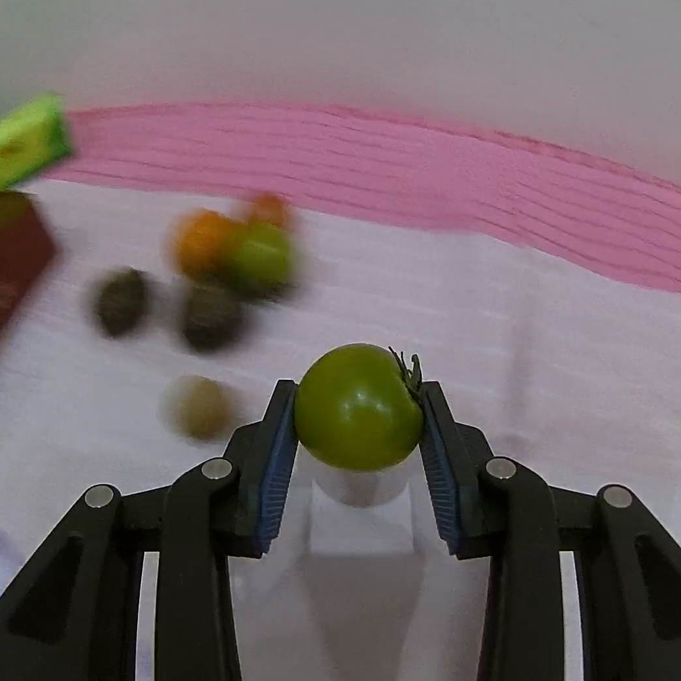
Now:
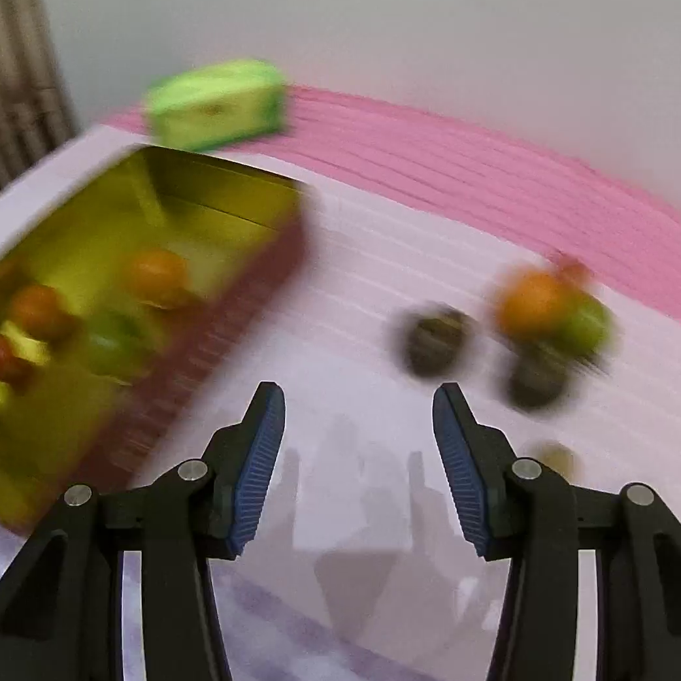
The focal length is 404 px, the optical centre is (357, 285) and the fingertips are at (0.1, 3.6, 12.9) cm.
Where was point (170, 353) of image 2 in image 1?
out of view
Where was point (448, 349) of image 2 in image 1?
[132, 305]
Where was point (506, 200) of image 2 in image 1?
[236, 160]
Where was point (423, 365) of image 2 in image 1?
[115, 325]
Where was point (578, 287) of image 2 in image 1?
[264, 219]
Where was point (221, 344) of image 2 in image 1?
out of view
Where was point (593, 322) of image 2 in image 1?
[266, 249]
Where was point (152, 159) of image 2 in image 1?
out of view
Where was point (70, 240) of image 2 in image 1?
out of view
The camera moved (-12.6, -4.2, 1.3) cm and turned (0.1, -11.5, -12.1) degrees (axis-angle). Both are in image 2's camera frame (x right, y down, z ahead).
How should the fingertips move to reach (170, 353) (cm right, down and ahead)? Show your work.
Match in image 1: out of view, so can't triangulate
Estimated depth ~ 15.1 cm
Right of the camera ~ -7.7 cm
Down from the camera ~ 2.8 cm
Offset = (right, down, depth) - fingertips = (-7.7, 2.8, 15.1) - (0.1, 3.6, 12.9) = (-7.8, -0.8, 2.2) cm
Between the fingers? no
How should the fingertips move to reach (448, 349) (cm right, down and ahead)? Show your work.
Match in image 1: (132, 305)
Lens distortion: too large to triangulate
Estimated depth ~ 18.2 cm
Right of the camera ~ 4.2 cm
Down from the camera ~ 3.0 cm
Offset = (right, down, depth) - fingertips = (4.2, 3.0, 18.2) - (0.1, 3.6, 12.9) = (4.1, -0.6, 5.3) cm
Between the fingers? no
